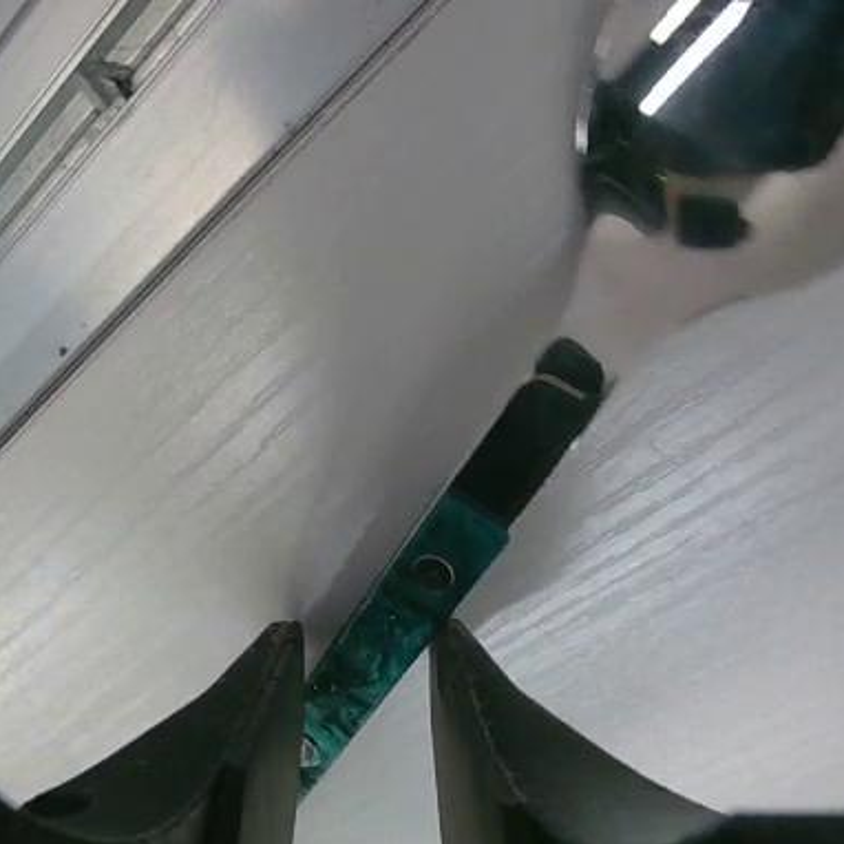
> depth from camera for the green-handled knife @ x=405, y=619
13.7 cm
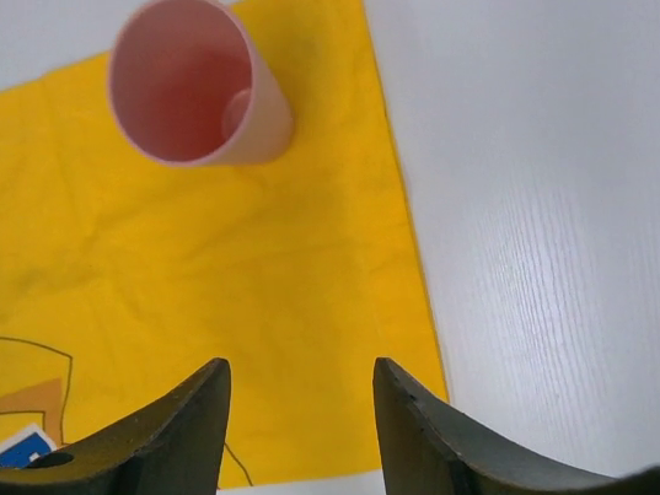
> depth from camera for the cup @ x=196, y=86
32.1 cm
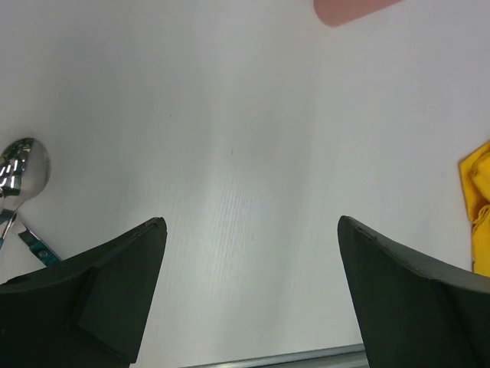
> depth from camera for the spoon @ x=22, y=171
27.1 cm
